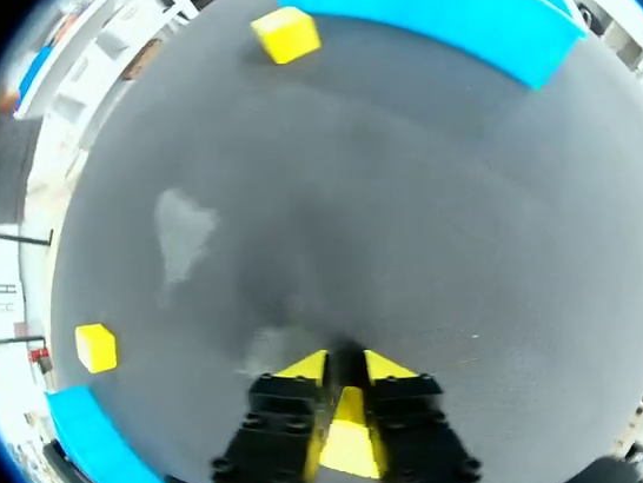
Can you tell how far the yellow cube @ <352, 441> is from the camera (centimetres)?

8.0

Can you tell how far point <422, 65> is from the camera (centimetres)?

12.0

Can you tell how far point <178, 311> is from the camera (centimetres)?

12.9

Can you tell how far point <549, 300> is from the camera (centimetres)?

8.7

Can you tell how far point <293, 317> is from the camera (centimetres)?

11.4

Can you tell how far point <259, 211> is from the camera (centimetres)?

12.5

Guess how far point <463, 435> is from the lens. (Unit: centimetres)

8.5

